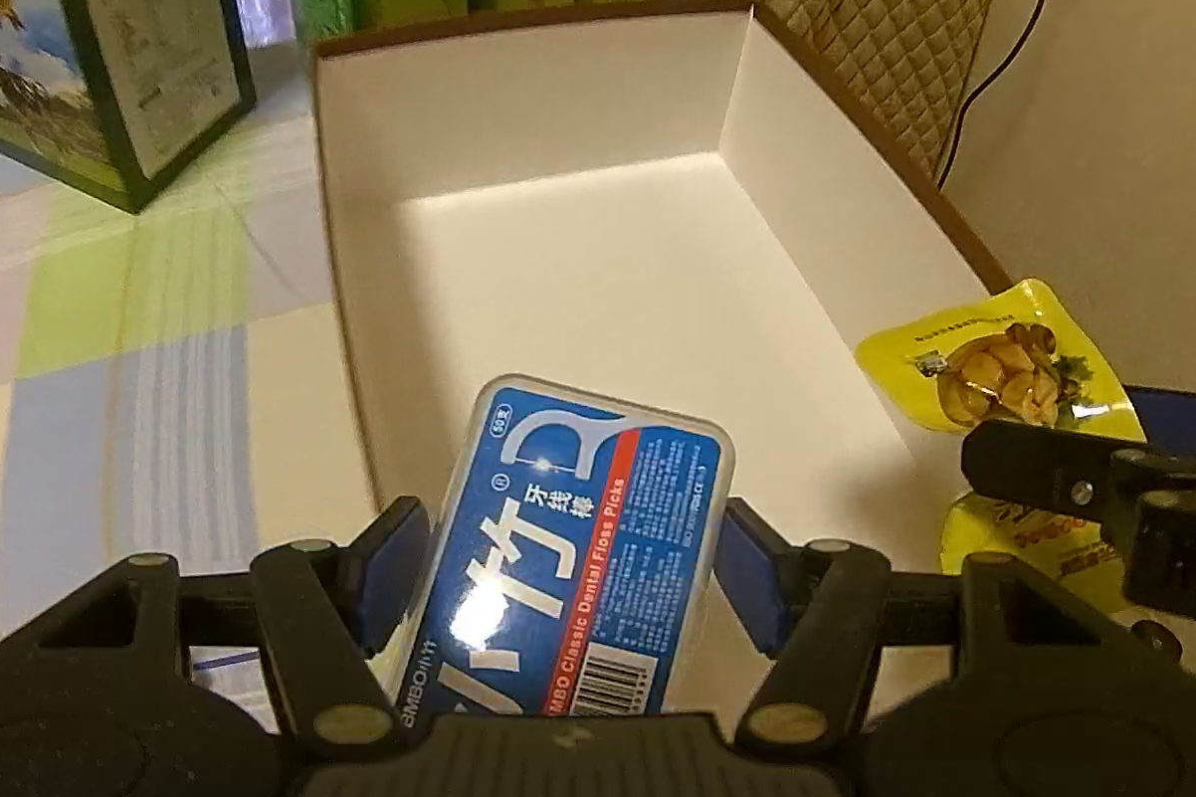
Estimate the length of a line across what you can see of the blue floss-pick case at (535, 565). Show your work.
Actual size ≈ 5.1 cm
Edges: (432, 539), (695, 606)
Size in the image = sqrt((695 - 432)^2 + (606 - 539)^2) = 271 px
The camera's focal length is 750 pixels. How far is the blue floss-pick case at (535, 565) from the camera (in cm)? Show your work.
Depth = focal length * actual size / size in the image = 750 * 5.1 / 271 = 14.1 cm
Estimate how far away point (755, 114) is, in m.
0.420
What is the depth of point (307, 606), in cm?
8.3
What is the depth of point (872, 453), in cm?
34.6
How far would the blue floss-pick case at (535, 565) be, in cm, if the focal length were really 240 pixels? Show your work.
Depth = focal length * actual size / size in the image = 240 * 5.1 / 271 = 4.5 cm
